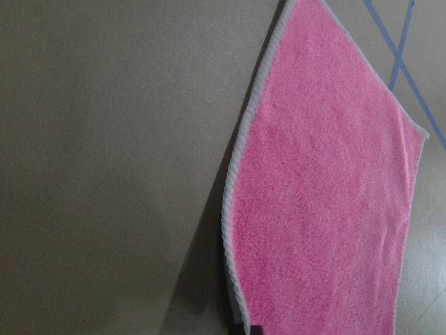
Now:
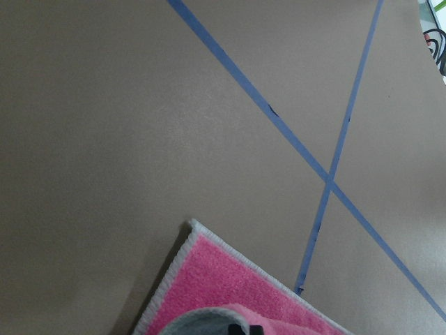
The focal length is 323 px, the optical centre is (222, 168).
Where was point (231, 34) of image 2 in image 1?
out of view
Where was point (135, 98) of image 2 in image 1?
out of view
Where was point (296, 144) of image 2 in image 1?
[373, 14]
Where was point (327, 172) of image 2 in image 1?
[396, 48]
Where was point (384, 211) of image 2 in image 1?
[438, 99]
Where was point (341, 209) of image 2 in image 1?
[406, 86]
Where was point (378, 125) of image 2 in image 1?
[435, 15]
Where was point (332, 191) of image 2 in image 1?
[400, 67]
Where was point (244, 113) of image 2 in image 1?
out of view
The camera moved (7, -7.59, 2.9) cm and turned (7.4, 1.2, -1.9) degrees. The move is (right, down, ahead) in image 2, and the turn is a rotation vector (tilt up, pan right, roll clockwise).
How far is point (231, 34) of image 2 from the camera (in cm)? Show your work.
Match in image 1: out of view, so can't triangulate
Depth ≈ 24.4 cm
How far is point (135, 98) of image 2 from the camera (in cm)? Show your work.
Match in image 1: out of view, so can't triangulate
Depth ≈ 18.7 cm
